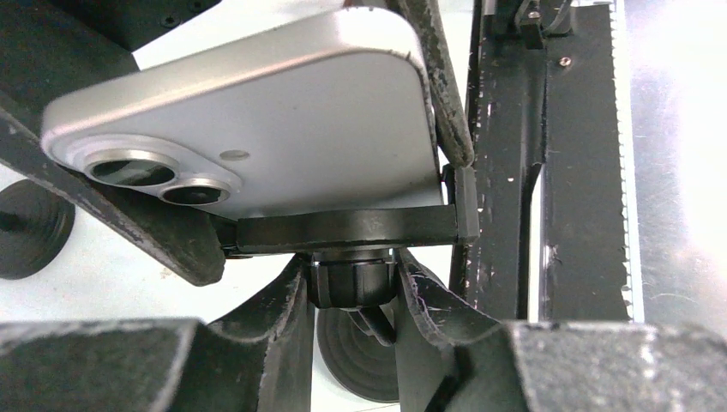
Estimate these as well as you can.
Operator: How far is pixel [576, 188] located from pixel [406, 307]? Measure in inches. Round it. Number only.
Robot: 11
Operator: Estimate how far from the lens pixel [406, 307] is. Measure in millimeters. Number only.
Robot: 84
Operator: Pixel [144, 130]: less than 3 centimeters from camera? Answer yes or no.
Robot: no
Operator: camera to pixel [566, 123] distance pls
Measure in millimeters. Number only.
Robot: 326
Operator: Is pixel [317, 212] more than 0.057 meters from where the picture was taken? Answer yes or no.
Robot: yes
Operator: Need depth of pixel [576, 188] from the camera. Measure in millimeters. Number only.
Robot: 306
